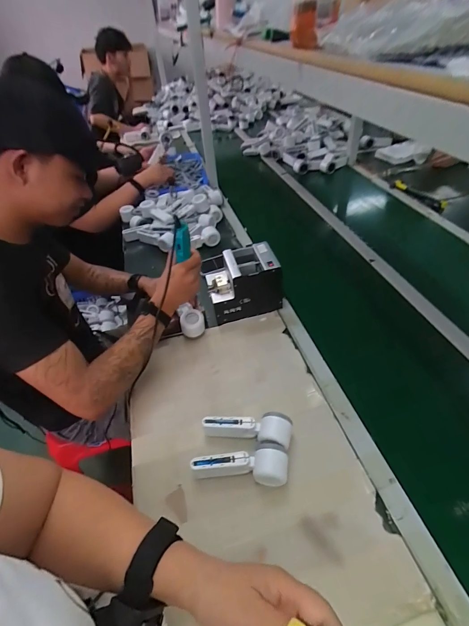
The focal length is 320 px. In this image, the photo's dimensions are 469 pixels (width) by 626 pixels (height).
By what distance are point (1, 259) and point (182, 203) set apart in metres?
0.694

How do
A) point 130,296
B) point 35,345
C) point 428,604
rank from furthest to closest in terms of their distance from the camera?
point 130,296 → point 35,345 → point 428,604

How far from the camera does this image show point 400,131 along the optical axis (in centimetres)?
140.3

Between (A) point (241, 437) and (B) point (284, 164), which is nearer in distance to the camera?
(A) point (241, 437)

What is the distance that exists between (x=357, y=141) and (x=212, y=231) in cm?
91.6

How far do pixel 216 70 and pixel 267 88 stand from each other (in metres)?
0.362

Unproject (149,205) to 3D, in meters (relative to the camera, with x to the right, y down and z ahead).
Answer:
(-0.306, -0.385, 1.151)

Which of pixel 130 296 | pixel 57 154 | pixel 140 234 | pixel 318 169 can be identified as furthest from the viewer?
pixel 318 169

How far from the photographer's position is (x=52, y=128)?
0.503m

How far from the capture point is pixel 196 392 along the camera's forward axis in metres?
0.714

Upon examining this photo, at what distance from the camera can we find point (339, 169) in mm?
1361

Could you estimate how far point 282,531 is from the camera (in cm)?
51.5

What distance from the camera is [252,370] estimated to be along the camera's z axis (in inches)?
29.20

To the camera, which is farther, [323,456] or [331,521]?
[323,456]

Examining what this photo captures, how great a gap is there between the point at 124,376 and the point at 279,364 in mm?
339

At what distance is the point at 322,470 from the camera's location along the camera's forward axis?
569 mm

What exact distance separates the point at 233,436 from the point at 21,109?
2.087ft

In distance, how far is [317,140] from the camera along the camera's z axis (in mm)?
1440

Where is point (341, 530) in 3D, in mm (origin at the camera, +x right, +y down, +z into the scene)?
(170, 345, 509)

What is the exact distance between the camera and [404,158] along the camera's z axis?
4.288ft

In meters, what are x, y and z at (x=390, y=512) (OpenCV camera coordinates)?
(0.251, 0.320, 0.517)

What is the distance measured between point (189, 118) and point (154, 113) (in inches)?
12.43

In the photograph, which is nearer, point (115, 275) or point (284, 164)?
point (115, 275)
